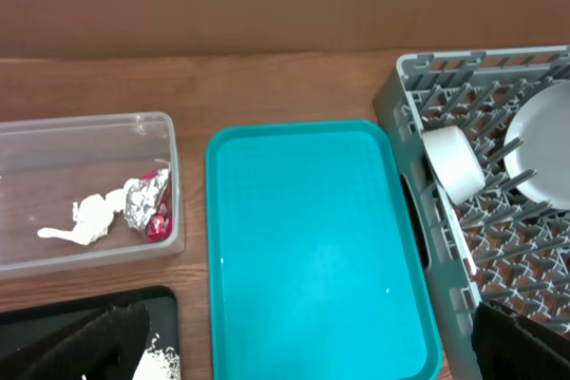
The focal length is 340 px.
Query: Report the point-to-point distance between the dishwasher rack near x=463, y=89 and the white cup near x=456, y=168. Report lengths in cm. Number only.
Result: 17.5
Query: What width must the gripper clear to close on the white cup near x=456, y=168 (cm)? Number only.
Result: 5.4
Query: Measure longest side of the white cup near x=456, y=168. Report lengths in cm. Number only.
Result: 10.5
